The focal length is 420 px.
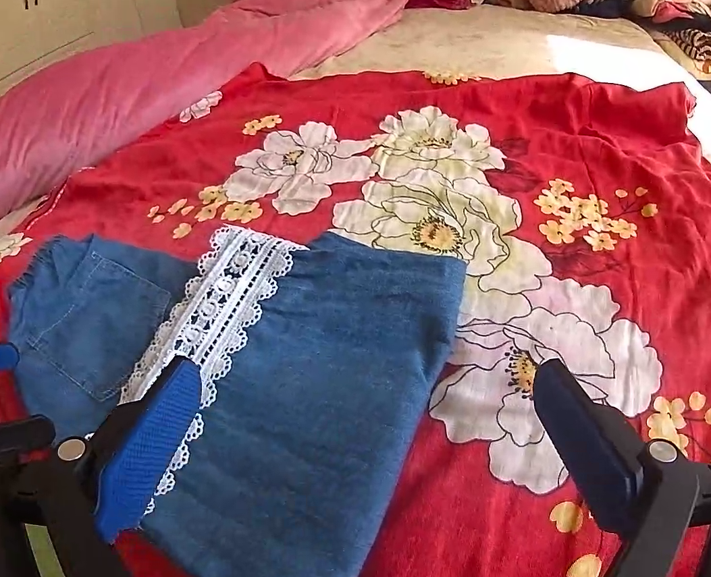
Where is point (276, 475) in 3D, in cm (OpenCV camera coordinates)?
(-4.0, 9.5, 19.3)

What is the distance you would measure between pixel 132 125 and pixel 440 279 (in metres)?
0.61

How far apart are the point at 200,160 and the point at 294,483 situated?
0.39 m

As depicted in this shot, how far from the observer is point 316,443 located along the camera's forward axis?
0.661ft

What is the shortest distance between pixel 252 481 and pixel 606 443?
172mm

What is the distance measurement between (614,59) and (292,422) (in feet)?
3.18

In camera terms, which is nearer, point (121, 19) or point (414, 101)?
point (414, 101)

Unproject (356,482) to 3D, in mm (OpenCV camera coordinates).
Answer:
(0, 94, 185)

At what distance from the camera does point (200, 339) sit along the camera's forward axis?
23.8 cm

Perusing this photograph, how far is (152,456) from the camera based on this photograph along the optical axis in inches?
3.39

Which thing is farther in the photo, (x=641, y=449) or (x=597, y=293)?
(x=597, y=293)

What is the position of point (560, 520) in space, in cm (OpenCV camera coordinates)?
(9.4, 11.2, 15.6)

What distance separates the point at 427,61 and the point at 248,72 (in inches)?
13.95

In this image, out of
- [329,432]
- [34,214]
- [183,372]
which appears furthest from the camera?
[34,214]

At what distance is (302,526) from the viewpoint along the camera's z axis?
172 millimetres

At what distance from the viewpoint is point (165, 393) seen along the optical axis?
9.6 cm

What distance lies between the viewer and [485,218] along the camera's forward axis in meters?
0.32

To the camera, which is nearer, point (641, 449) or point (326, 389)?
point (641, 449)

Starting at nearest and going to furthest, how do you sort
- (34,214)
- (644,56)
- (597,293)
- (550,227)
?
(597,293) → (550,227) → (34,214) → (644,56)

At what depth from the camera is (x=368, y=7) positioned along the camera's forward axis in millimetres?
1071

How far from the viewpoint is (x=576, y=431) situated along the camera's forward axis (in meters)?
0.08

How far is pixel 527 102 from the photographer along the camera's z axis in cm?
43.7

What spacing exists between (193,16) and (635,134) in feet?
9.76
